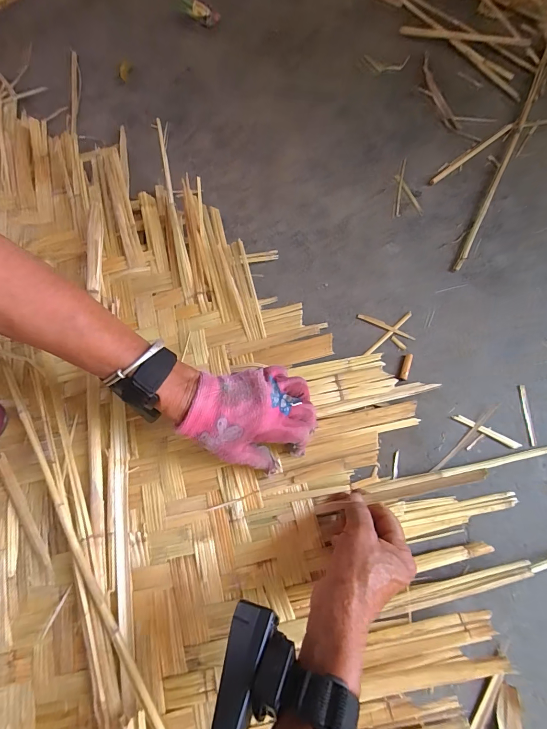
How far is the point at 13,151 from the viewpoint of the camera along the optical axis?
51.4 centimetres

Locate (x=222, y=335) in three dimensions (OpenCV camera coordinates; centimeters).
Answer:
(-6.0, -3.4, 40.5)

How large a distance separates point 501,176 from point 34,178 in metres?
0.676

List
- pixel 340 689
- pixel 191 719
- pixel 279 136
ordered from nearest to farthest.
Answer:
pixel 340 689
pixel 191 719
pixel 279 136

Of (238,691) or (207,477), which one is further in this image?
(207,477)

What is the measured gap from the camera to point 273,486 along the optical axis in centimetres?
35.8

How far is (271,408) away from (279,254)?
24.1 cm

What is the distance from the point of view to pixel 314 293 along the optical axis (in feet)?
1.485

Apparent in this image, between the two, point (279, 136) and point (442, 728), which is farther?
point (279, 136)

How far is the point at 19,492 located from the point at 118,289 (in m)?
0.255

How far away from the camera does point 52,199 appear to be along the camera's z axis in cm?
49.2

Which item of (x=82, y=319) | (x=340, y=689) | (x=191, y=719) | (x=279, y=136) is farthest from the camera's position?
(x=279, y=136)

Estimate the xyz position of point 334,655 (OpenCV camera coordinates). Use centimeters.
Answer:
(4.0, 19.1, 22.6)

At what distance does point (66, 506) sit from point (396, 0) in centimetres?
97.1

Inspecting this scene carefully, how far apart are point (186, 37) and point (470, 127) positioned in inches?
21.77

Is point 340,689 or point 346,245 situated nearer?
point 340,689

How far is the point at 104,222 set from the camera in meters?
0.458

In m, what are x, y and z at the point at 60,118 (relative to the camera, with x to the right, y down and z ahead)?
(-0.352, -0.408, 0.570)

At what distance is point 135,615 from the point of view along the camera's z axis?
0.327 m

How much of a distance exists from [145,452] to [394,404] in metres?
0.283

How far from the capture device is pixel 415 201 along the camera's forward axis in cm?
49.2

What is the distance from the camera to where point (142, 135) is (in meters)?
0.614

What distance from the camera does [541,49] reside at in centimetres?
56.1
